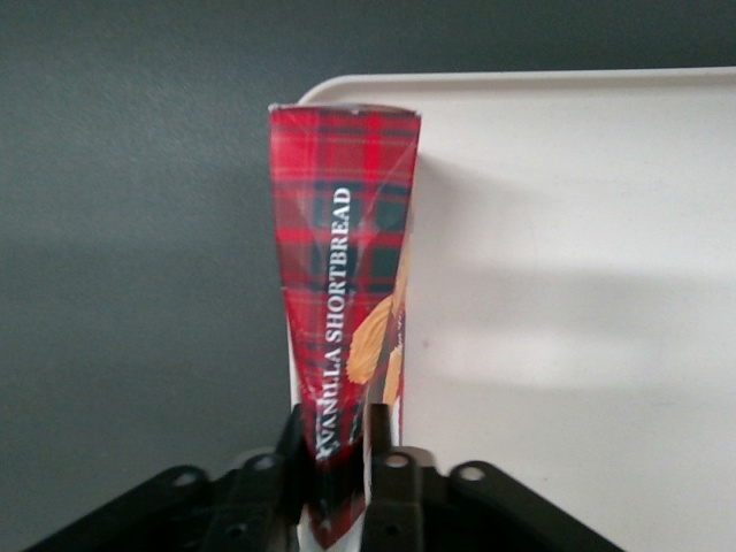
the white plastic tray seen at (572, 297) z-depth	22.1 cm.
